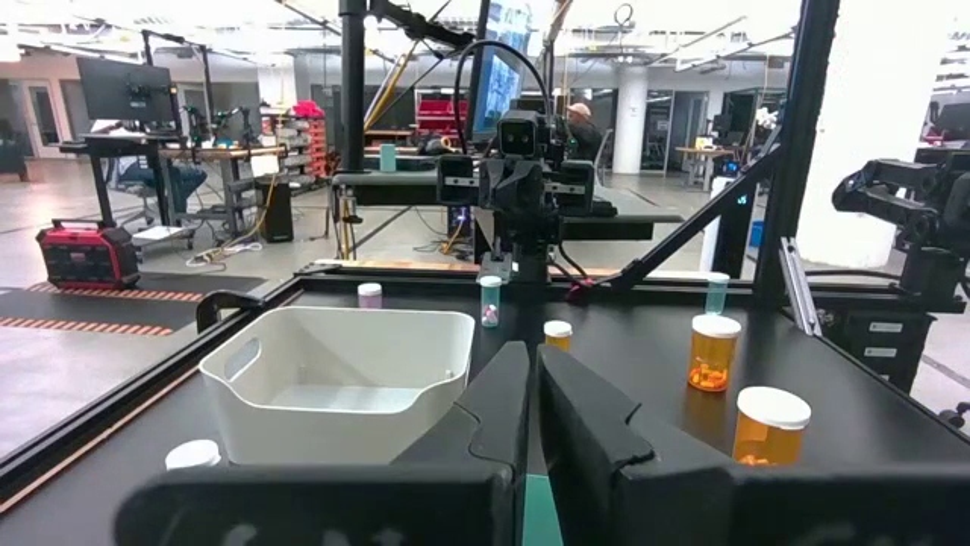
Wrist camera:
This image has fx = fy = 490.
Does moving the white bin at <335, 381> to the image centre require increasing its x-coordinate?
yes
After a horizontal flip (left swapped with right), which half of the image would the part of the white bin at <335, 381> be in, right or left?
right
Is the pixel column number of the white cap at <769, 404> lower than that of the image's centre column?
no
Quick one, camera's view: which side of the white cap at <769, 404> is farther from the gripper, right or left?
right
